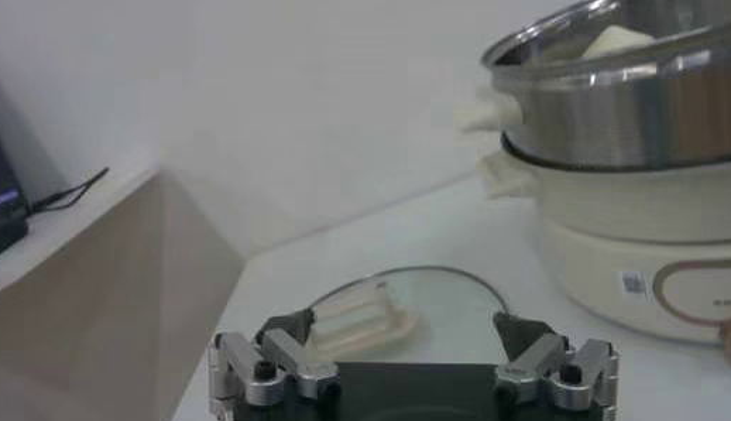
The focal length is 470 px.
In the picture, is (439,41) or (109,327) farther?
(109,327)

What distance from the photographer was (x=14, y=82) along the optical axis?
27.66 inches

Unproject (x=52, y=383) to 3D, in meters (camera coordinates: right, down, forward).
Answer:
(-0.607, 0.336, 0.928)

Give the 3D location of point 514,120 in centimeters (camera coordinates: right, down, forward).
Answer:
(11.2, -6.7, 34.2)

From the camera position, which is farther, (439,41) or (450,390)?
(439,41)

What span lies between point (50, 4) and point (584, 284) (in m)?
0.76

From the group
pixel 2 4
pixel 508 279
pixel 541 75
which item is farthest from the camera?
pixel 2 4

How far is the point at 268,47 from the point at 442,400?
61.3 cm

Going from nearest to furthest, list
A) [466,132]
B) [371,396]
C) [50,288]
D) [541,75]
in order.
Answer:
[371,396], [541,75], [466,132], [50,288]

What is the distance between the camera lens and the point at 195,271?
0.82 metres

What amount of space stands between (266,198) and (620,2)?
55.0 cm

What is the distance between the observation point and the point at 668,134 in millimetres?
257

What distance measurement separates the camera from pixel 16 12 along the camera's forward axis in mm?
663

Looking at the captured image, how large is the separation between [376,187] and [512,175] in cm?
37.4

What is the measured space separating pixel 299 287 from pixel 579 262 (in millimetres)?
381

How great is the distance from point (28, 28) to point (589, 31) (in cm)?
73.6

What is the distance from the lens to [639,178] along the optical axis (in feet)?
0.91

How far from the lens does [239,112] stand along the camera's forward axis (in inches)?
27.63

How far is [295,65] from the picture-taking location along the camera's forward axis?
0.67m

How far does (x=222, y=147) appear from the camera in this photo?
0.73 m

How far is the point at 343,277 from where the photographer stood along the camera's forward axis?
61.0 centimetres

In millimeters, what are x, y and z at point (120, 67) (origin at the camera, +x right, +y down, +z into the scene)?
(-355, -208, 685)
